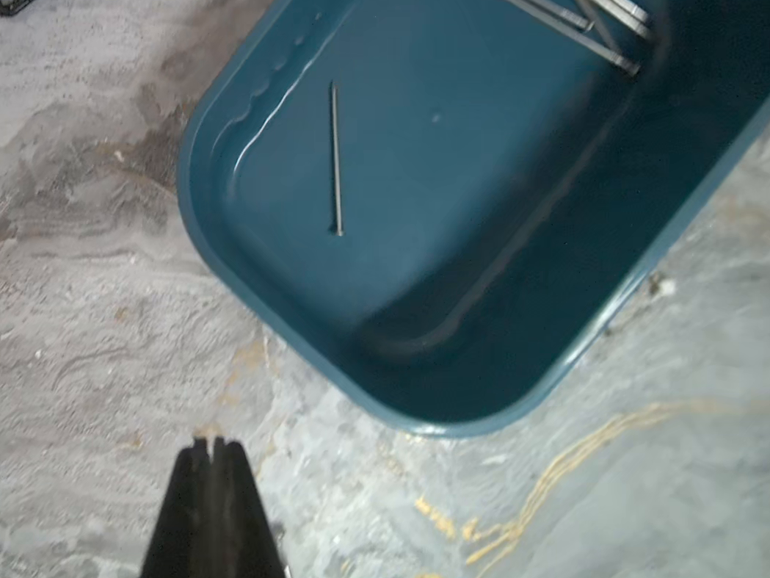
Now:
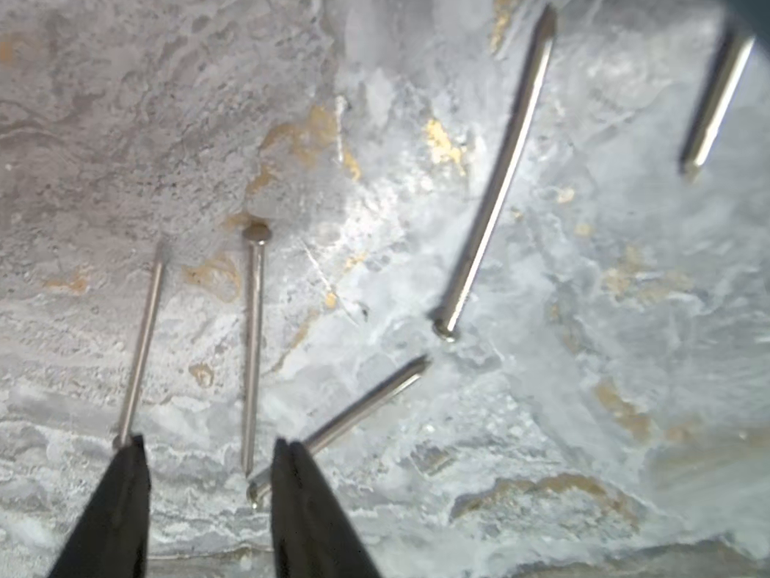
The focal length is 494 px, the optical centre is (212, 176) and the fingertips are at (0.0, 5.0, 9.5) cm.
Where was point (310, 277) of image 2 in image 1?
[259, 433]
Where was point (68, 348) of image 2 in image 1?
[124, 488]
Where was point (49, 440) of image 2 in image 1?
[100, 570]
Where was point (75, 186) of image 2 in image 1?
[142, 381]
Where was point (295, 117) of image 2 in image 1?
[246, 344]
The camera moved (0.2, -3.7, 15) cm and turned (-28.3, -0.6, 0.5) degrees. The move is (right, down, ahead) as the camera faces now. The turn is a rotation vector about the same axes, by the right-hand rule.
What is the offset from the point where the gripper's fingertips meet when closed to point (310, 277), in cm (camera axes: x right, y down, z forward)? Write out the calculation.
In image 1: (259, 433)
Lens distortion: small, but non-square pixels can throw off triangulation
Estimated depth ≈ 13.0 cm
Right of the camera ≈ 2.6 cm
Down from the camera ≈ 2.5 cm
From the fingertips = (right, down, depth) − fingertips = (2.6, 2.5, 13.0) − (0.0, 5.0, 9.5) = (2.6, -2.5, 3.5) cm
Would the fingertips close on that exact spot? no
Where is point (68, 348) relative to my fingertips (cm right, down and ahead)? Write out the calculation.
In image 1: (124, 488)
Lens distortion: small, but non-square pixels can throw off triangulation
Estimated depth ≈ 15.2 cm
Right of the camera ≈ -4.4 cm
Down from the camera ≈ 4.9 cm
From the fingertips = (right, down, depth) − fingertips = (-4.4, 4.9, 15.2) − (0.0, 5.0, 9.5) = (-4.4, -0.1, 5.7) cm
Would the fingertips close on that exact spot? no
